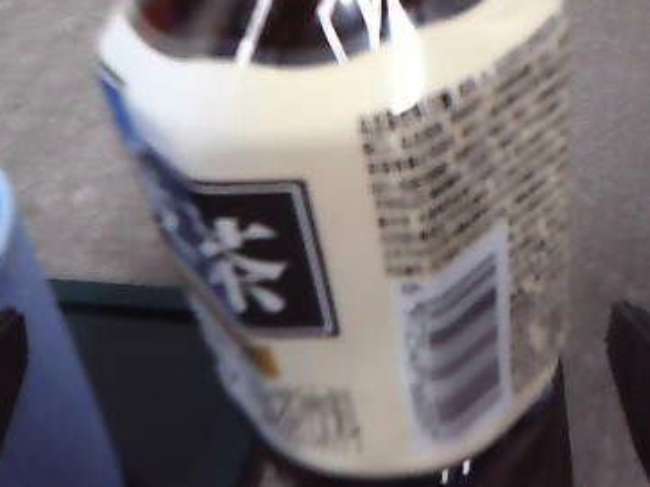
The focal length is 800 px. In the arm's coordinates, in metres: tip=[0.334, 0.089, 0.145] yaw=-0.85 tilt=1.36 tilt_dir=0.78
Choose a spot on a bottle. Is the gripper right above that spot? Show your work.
Bottle: at (348, 160)
Where the gripper would land: (323, 330)
Offset right in the picture ≈ 0.014 m
Offset up in the picture ≈ -0.025 m (measured in the arm's xy plane; from this camera angle, the point appears above the landing spot)
Picture right, in the arm's axes = (cos(yaw), sin(yaw)) = (cos(-0.85), sin(-0.85)) = (0.660, -0.751)
Picture up, in the arm's axes = (-sin(yaw), cos(yaw)) = (0.751, 0.660)
Move = offset right * picture right + offset up * picture up = 0.014 * (0.660, -0.751) + (-0.025) * (0.751, 0.660) = (-0.010, -0.027) m
New position = tip + move = (0.334, 0.089) + (-0.010, -0.027) = (0.324, 0.062) m
Length of the move = sqrt((-0.010)^2 + (-0.027)^2) = 0.029 m
Lined up (within 0.02 m)? 0.029 >= 0.02, so no
